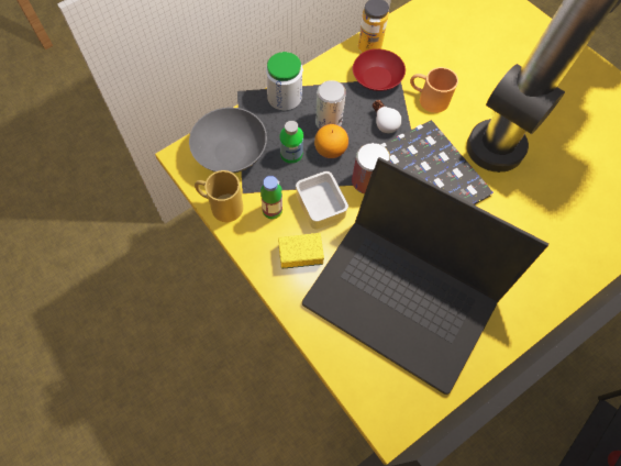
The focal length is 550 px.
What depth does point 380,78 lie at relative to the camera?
1.448 metres

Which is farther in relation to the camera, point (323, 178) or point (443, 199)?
point (323, 178)

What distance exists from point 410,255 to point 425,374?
257 millimetres

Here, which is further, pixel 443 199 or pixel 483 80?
pixel 483 80

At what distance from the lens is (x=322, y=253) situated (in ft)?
3.927

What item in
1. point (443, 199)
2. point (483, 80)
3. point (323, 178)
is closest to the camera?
point (443, 199)

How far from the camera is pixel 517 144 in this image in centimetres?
129.9

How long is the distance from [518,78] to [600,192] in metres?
0.370

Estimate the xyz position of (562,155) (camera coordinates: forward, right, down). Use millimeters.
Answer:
(1366, 595, -184)

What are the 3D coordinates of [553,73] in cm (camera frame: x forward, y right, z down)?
(110.0, 46.3, -30.7)

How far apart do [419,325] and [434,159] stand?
410 millimetres

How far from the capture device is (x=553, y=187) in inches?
52.31

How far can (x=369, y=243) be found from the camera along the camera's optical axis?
4.068 ft

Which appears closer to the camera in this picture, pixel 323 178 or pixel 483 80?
pixel 323 178

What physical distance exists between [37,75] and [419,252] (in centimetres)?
219.2

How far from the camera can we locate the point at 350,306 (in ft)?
3.865

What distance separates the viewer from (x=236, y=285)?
212.7 centimetres

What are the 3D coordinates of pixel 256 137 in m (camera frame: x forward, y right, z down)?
(1.337, -0.132, -0.233)

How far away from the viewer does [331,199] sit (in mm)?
1294

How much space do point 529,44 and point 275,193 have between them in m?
0.840

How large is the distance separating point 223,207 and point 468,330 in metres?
0.576

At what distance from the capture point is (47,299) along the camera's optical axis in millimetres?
2075

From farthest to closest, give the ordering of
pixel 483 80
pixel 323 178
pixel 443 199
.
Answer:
pixel 483 80, pixel 323 178, pixel 443 199
